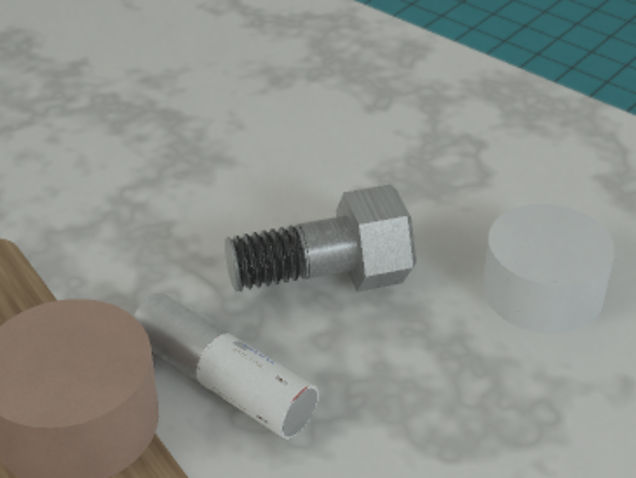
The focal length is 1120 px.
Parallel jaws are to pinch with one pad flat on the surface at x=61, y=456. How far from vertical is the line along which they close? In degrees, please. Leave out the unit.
90
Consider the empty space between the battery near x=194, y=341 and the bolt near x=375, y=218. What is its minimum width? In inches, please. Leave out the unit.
0.7
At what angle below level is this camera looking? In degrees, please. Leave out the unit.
41
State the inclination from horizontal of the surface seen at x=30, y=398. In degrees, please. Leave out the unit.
0
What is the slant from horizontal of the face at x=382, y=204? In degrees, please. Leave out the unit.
0
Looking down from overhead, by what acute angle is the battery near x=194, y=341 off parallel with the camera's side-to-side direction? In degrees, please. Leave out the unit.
39
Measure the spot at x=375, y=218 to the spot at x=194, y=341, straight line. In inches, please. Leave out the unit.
2.9
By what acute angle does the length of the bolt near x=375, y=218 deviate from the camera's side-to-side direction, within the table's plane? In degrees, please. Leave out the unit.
16
